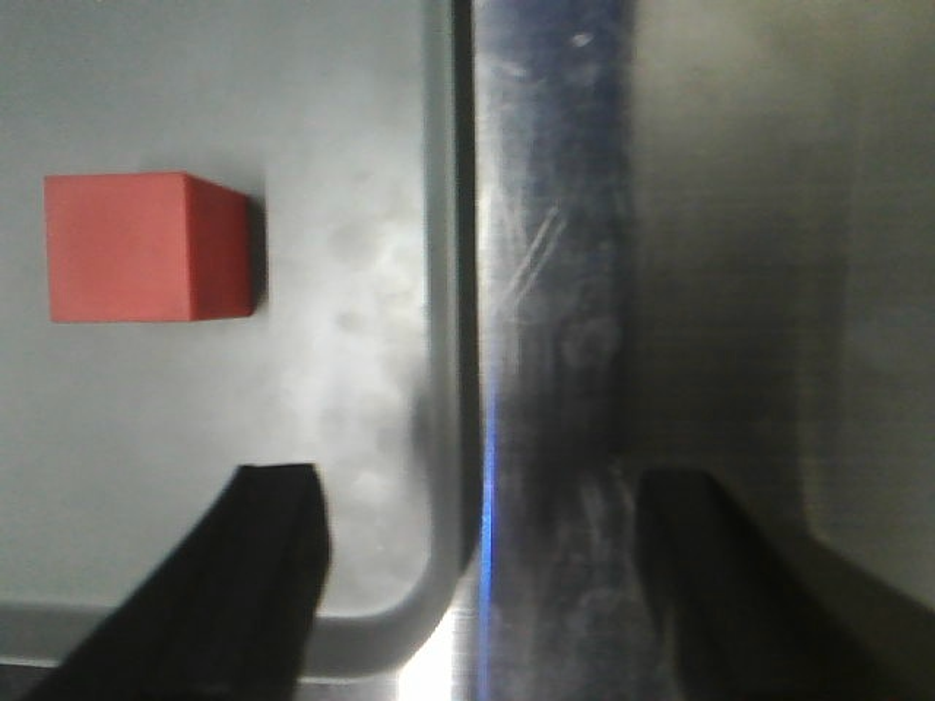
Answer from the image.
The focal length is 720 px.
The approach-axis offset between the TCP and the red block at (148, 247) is 64 mm.
